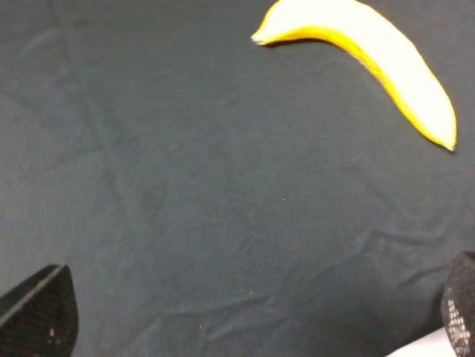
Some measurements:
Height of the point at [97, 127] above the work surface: 0 in
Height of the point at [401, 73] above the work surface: 1 in
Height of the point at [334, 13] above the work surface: 1 in
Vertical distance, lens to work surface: 15 in
